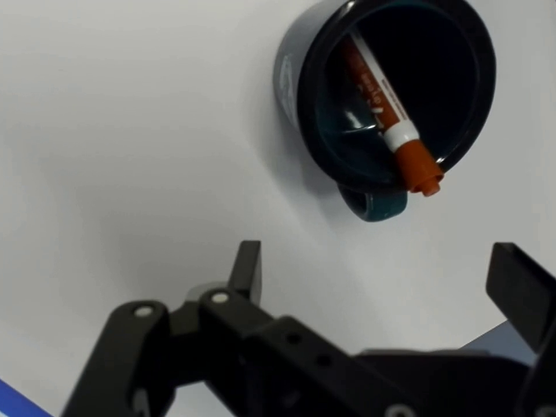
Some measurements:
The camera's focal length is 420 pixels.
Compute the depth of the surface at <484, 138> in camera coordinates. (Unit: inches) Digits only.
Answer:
12.7
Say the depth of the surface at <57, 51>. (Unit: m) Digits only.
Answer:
0.251
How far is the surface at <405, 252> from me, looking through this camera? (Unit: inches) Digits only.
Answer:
14.0
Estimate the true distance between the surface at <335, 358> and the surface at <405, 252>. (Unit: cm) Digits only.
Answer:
28.6
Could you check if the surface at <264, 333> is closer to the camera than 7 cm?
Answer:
No.
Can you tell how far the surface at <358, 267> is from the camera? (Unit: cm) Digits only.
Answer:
35.4
